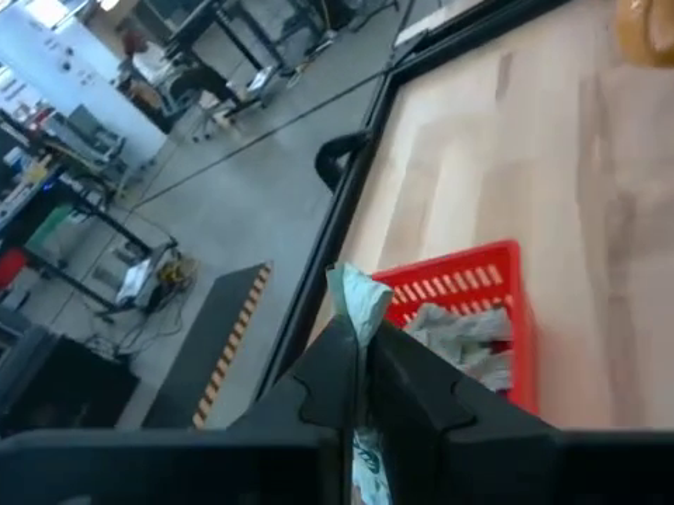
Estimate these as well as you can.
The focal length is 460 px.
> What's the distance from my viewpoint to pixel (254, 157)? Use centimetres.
I'd estimate 355.7 centimetres.
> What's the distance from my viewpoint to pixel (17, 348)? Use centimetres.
I'd estimate 231.7 centimetres.
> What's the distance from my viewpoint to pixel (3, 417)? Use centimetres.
I'd estimate 192.2 centimetres.
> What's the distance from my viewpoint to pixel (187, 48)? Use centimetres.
I'd estimate 417.9 centimetres.
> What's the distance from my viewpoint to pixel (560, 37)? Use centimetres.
I'd estimate 43.6 centimetres.
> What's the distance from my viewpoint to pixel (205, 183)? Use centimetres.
I'd estimate 392.8 centimetres.
